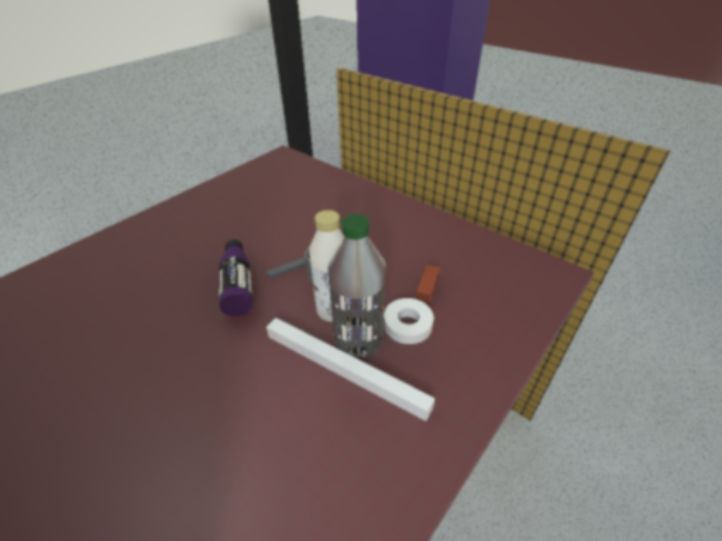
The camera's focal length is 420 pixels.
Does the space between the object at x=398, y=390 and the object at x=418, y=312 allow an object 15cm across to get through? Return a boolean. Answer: False
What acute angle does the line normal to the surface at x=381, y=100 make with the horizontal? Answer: 0°
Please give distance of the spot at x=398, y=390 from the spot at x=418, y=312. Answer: 13cm
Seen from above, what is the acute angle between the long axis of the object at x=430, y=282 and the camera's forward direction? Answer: 21°
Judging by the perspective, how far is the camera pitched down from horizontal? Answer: 42°
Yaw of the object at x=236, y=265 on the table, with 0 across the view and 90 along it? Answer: 76°
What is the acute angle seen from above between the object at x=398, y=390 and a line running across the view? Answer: 32°
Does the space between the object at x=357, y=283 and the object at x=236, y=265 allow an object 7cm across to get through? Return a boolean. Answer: True
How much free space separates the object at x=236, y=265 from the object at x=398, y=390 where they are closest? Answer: 5cm
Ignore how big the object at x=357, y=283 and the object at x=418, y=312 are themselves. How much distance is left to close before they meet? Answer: 1cm
